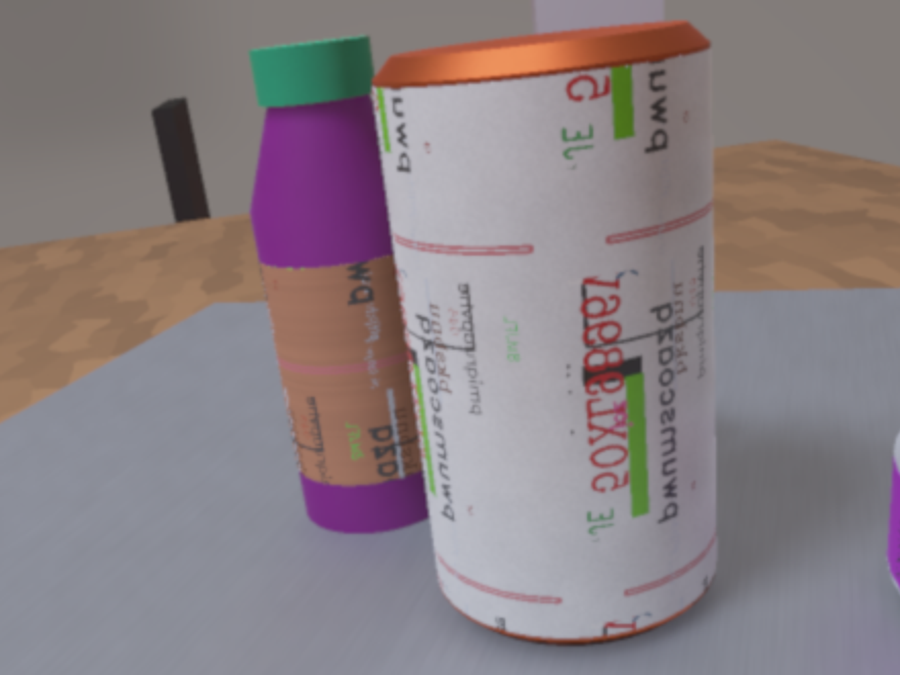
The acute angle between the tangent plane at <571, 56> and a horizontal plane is 46°.
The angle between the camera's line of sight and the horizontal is 17°.
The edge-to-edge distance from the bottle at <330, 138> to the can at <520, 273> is 2.0 centimetres.
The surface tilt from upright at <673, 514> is 0°.
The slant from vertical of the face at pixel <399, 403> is 0°.
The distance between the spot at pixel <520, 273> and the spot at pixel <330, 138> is 8.3 centimetres.
